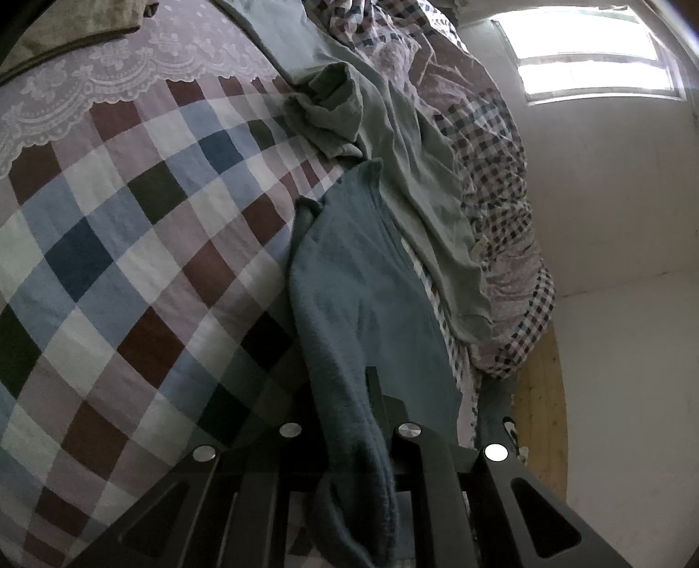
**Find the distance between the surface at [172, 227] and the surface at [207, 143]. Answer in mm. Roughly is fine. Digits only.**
55

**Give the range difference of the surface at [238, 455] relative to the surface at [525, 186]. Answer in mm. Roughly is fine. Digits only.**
-785

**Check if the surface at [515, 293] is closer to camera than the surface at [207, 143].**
no

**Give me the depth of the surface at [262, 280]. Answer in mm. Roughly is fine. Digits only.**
152

